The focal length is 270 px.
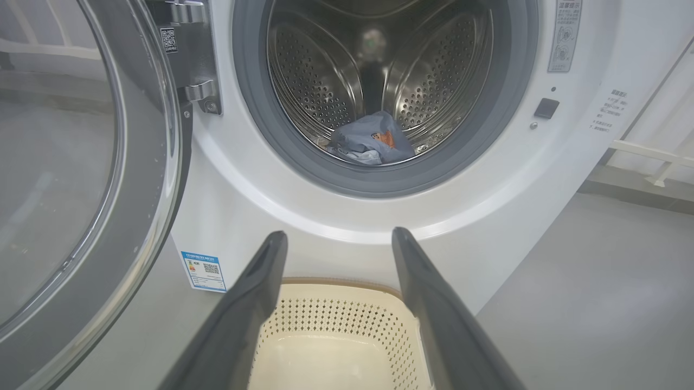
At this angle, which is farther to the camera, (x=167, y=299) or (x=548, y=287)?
(x=548, y=287)

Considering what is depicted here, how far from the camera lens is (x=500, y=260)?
419 mm

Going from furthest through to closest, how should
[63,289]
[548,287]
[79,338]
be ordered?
[548,287] → [63,289] → [79,338]

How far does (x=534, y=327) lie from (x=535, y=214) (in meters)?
0.357

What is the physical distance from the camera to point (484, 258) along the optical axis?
416 millimetres

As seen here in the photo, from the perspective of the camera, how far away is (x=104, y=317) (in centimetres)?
13.8

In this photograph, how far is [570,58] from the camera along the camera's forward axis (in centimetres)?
26.7

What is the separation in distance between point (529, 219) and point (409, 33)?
0.417 meters

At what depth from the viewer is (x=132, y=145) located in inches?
7.45

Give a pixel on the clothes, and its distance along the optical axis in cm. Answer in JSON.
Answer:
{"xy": [371, 143], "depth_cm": 42.5}

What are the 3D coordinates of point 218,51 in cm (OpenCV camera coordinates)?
(-13.8, -14.8, 27.4)

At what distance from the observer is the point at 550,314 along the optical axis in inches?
23.23

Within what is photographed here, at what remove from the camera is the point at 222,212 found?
38.0 centimetres

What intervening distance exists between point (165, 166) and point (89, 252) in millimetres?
87

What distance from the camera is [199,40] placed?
10.02 inches

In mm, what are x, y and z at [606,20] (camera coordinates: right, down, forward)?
(250, -166, 238)

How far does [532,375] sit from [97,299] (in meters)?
0.653

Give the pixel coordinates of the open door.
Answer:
[81, 189]

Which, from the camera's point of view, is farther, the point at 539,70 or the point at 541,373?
the point at 541,373
